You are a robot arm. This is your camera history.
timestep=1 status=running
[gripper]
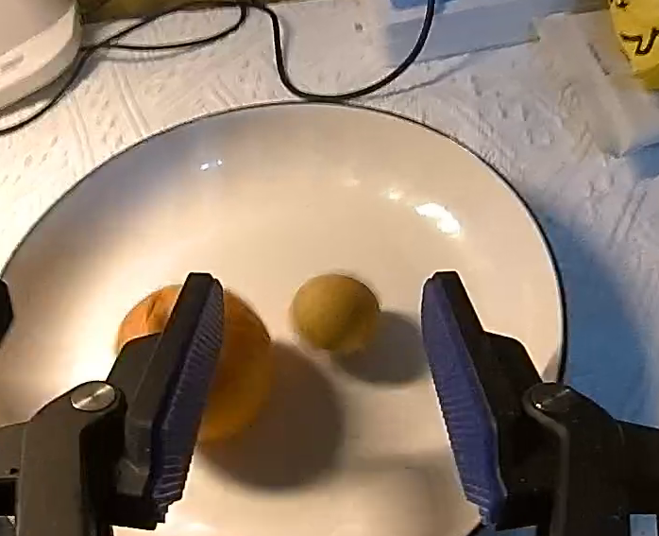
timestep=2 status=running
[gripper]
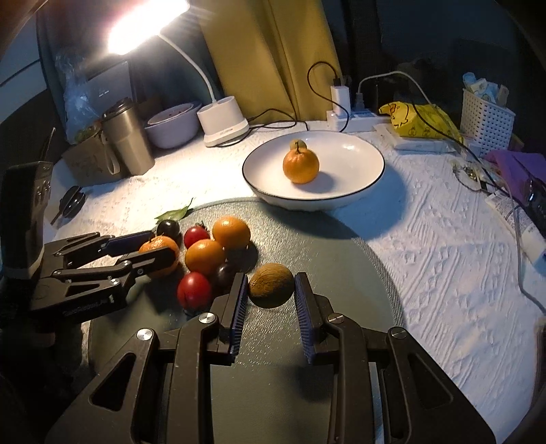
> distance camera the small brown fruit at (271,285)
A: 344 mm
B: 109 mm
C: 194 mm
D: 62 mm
B
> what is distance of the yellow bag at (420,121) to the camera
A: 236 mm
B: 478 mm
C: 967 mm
A
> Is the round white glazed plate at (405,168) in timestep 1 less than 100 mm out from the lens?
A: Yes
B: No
B
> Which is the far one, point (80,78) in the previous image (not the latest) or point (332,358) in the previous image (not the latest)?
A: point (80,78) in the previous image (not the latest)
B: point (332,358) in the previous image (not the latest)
A
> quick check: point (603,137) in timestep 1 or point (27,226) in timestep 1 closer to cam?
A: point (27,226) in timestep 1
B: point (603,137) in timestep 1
B
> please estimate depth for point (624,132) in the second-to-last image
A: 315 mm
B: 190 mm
B
